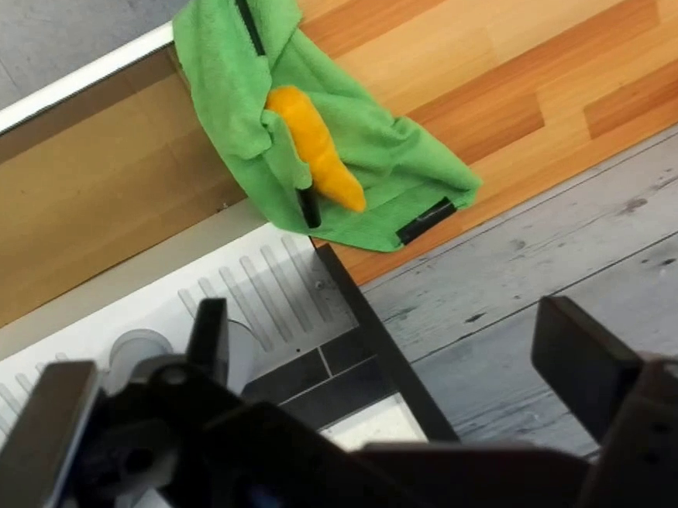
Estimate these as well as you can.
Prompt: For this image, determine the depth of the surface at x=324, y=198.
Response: The surface at x=324, y=198 sits 406 millimetres from the camera.

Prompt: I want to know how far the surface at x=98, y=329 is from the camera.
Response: The scene depth at the surface at x=98, y=329 is 427 millimetres.

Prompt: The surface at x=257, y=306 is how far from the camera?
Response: Seen from the camera, the surface at x=257, y=306 lies at a depth of 448 millimetres.

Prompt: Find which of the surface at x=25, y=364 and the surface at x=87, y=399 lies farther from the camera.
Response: Comparing the surface at x=25, y=364 with the surface at x=87, y=399, the object at greater depth is the surface at x=25, y=364.

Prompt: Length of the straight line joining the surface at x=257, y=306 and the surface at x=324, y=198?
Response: The straight-line distance between the surface at x=257, y=306 and the surface at x=324, y=198 is 106 millimetres.

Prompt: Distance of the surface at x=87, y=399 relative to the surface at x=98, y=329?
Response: The surface at x=98, y=329 and the surface at x=87, y=399 are 358 millimetres apart.

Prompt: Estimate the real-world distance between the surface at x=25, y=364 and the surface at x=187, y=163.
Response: A string stretched from the surface at x=25, y=364 to the surface at x=187, y=163 would measure 211 millimetres.

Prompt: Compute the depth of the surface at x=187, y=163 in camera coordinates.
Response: Looking through the camera, the surface at x=187, y=163 is about 491 millimetres away.

